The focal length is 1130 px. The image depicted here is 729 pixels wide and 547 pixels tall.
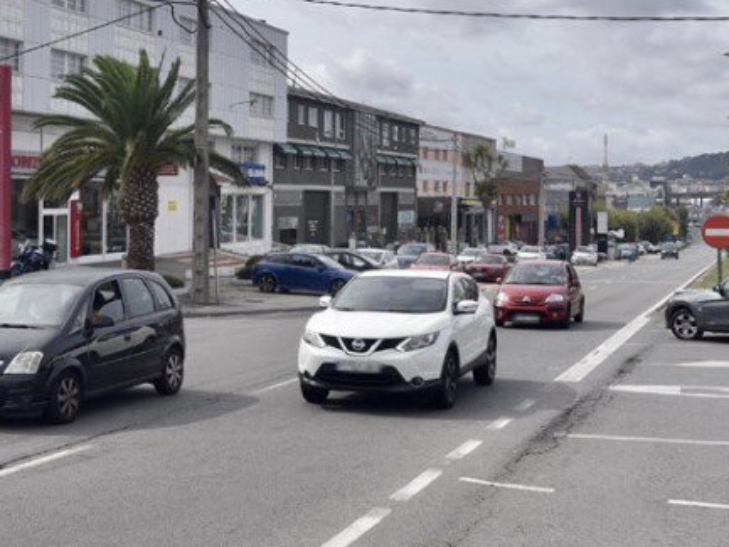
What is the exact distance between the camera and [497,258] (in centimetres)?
4704

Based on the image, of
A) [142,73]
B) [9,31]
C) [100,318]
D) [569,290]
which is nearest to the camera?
[100,318]

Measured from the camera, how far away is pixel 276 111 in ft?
200

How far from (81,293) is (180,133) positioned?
742 inches

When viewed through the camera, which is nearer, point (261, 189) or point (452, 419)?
point (452, 419)

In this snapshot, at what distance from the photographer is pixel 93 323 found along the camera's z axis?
475 inches

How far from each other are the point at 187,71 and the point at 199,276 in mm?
22026

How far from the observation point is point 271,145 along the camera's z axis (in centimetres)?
6194

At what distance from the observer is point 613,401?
1399 cm

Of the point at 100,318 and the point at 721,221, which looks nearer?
the point at 100,318

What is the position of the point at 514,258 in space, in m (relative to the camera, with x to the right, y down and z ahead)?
(7.78, -0.81, 60.27)

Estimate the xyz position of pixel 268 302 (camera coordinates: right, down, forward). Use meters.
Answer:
(-2.85, 0.85, 33.31)

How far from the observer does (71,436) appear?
10.7 metres

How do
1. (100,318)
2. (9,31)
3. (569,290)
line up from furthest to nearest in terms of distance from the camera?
(9,31) > (569,290) > (100,318)

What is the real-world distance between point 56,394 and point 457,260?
35.8 metres

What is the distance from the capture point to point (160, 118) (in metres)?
30.0

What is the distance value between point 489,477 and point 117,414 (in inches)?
186

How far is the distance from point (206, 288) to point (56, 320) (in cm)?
1871

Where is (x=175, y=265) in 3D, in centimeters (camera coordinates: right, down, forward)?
(-782, -34, 4628)

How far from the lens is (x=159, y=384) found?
44.6 ft

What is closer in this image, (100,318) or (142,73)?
(100,318)

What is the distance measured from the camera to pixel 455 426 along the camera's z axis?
1186cm

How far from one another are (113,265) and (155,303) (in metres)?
30.2
